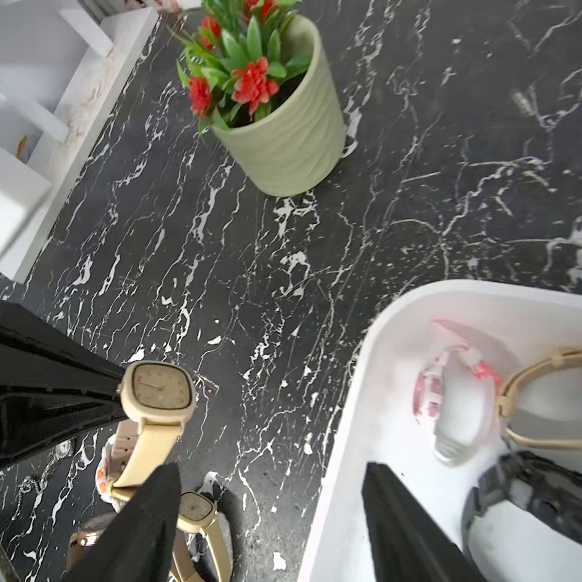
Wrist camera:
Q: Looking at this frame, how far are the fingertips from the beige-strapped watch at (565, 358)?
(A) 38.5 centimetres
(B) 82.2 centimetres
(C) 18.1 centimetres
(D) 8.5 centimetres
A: (C) 18.1 centimetres
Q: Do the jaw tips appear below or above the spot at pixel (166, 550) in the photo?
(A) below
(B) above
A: (B) above
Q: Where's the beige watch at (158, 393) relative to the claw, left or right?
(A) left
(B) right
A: (A) left
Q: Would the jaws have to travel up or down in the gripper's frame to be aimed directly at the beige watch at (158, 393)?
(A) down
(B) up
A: (A) down
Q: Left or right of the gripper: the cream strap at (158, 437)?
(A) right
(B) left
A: (B) left
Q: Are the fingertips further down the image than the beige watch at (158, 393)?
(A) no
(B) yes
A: (B) yes
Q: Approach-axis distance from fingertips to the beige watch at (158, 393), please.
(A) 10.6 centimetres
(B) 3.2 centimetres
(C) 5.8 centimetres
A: (C) 5.8 centimetres
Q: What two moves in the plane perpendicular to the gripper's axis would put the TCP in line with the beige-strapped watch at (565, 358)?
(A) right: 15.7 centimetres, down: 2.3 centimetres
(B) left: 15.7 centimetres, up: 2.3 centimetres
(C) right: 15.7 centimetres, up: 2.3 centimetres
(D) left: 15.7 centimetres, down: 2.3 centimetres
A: (A) right: 15.7 centimetres, down: 2.3 centimetres
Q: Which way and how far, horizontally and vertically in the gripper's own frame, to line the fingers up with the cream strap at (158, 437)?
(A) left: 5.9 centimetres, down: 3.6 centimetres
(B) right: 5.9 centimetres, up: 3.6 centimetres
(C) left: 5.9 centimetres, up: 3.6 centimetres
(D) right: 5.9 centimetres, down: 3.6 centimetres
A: (A) left: 5.9 centimetres, down: 3.6 centimetres
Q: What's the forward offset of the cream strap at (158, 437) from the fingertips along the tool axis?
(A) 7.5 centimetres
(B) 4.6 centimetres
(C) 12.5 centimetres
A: (B) 4.6 centimetres
